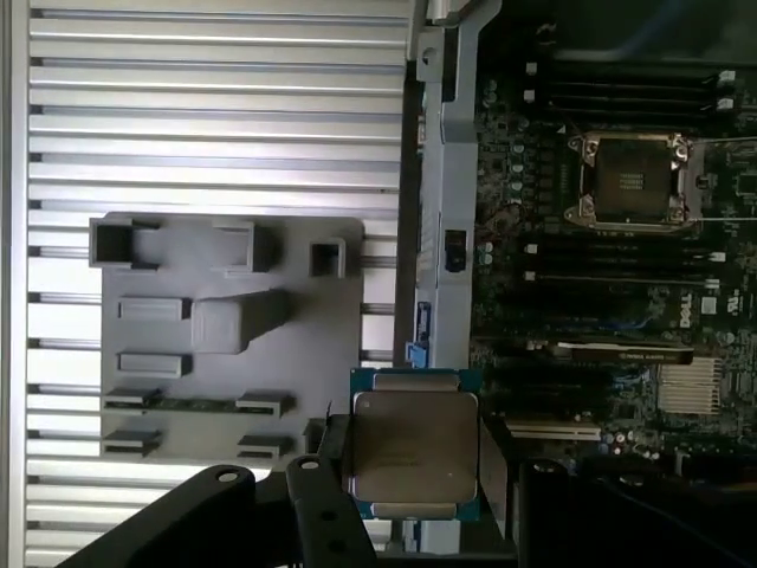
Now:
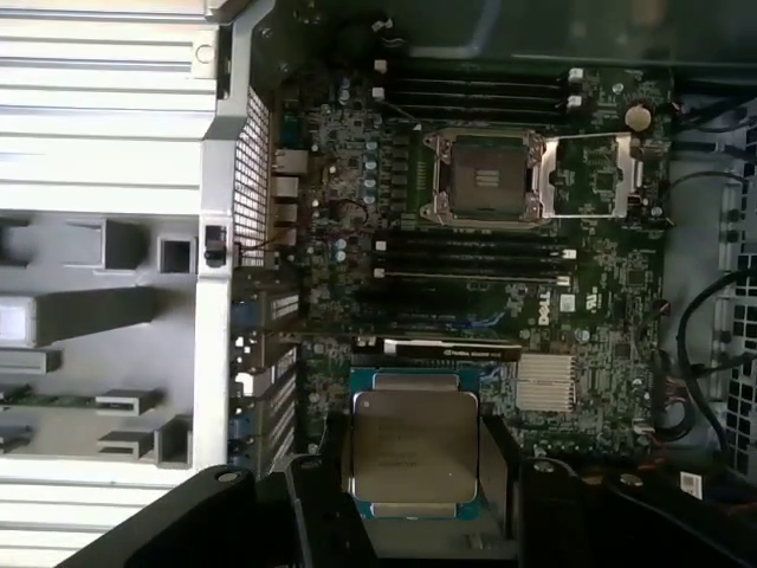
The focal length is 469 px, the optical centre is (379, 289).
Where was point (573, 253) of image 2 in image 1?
[722, 256]
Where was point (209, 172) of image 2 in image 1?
[450, 175]
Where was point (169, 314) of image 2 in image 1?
[303, 317]
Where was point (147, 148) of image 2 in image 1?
[280, 150]
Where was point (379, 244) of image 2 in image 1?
[529, 247]
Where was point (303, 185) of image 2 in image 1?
hidden
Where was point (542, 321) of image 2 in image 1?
[683, 323]
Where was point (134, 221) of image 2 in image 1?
[267, 224]
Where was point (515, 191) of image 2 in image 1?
[658, 194]
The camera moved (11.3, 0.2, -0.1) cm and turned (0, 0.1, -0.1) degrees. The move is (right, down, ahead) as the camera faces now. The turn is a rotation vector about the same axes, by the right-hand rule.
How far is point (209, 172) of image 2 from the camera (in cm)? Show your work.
Match in image 1: (450, 175)
Lens distortion: small
Without the rotation = (450, 175) rotated by (0, -0.1, 0.1) degrees = (449, 175)
Parallax in x = 449 - 209 = 240 px
Pixels from centre = 449 - 379 = 70 px
Depth = (focal length * move right - pixels from centre * move ahead) / parallax = (469 * 11.3 - 70 * (-0.1)) / 240 = (5299.7 - (-7)) / 240 = 5306.7 / 240 = 22.1 cm
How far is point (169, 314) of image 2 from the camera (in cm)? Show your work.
Match in image 1: (303, 317)
Lens distortion: small
Without the rotation = (303, 317) rotated by (0, -0.1, 0.1) degrees = (302, 317)
Parallax in x = 302 - 169 = 133 px
Pixels from centre = 302 - 379 = -77 px
Depth = (focal length * move right - pixels from centre * move ahead) / parallax = (469 * 11.3 - (-77) * (-0.1)) / 133 = (5299.7 - 7.7) / 133 = 5292 / 133 = 39.8 cm
